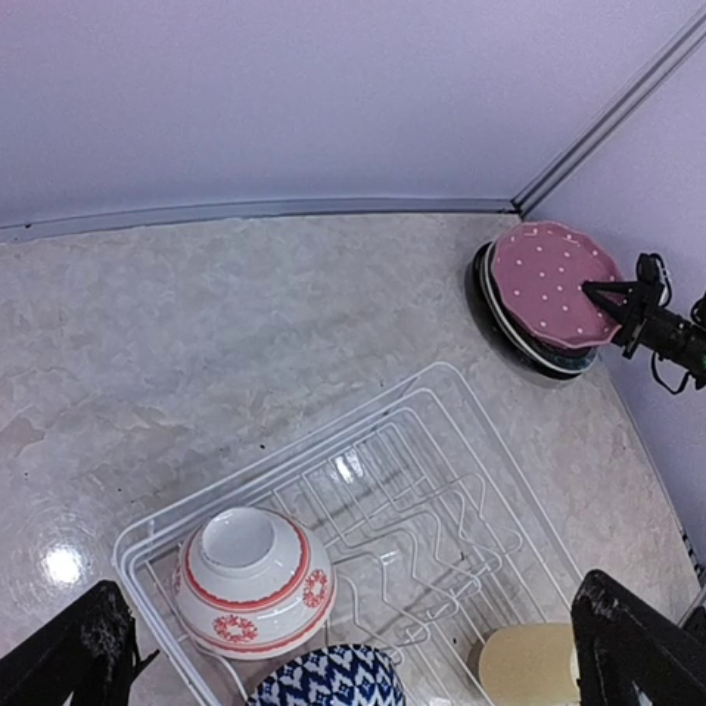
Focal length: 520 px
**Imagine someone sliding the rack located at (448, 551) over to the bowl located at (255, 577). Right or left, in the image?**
Left

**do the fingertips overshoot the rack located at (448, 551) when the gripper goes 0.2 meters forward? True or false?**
False

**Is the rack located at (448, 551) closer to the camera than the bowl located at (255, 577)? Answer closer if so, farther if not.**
Farther

